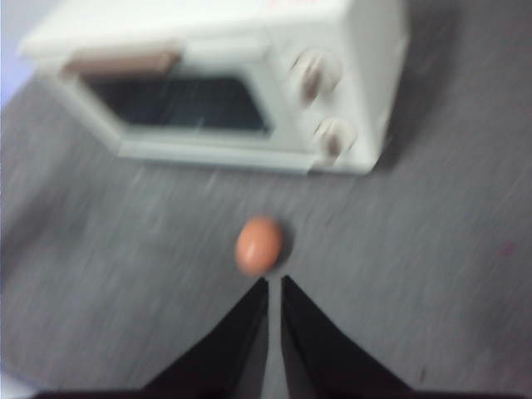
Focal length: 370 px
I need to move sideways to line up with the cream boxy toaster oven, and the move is 1.7 cm left.
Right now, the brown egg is 24.1 cm from the gripper tips.
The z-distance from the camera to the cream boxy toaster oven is 33.1 cm.
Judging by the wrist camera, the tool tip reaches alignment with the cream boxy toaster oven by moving up.
